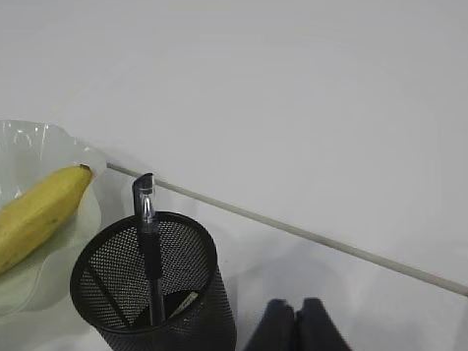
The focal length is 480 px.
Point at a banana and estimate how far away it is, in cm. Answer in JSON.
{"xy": [29, 222], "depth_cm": 39.0}
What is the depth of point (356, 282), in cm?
38.6
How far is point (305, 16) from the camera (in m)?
0.648
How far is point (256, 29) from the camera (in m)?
0.634
